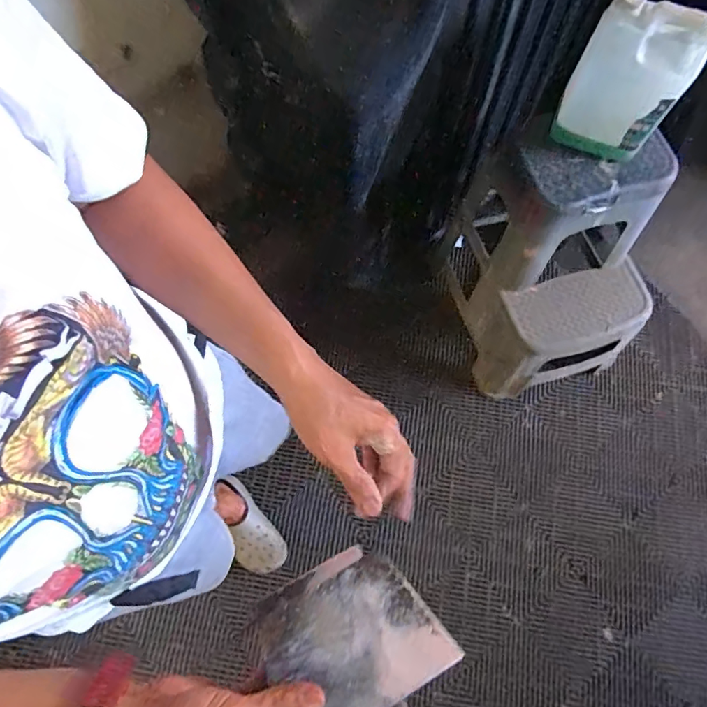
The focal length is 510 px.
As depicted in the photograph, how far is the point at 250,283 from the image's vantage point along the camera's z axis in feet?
1.426

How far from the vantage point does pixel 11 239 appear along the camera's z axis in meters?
0.239

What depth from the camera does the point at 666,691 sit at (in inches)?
48.67

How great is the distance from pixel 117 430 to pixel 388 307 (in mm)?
1258

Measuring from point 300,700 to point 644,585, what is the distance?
51.69 inches

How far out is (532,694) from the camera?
4.043ft

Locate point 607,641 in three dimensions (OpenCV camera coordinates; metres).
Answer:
(0.636, 0.722, 1.285)

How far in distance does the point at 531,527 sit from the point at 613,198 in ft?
2.799

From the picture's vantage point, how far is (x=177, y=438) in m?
0.412

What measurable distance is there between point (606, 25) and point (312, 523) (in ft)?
4.154

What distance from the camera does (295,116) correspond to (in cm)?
114.8

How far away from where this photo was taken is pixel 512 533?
4.518 feet

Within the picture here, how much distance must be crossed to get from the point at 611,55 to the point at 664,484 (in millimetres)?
1142

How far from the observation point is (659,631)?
1.303 metres

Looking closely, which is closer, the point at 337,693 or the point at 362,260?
the point at 337,693

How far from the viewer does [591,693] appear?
4.028ft

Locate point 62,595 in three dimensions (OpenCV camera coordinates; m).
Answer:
(-0.199, 0.165, 0.350)

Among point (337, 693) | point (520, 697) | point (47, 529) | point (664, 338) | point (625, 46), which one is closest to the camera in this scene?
point (47, 529)

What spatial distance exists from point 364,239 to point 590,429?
85.7 cm

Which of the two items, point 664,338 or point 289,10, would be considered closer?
point 289,10

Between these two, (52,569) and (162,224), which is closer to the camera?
(52,569)

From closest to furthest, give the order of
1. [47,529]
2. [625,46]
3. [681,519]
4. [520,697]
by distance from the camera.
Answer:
1. [47,529]
2. [625,46]
3. [520,697]
4. [681,519]

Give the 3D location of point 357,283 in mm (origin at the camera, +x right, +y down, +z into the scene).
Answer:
(12, -212, 1564)
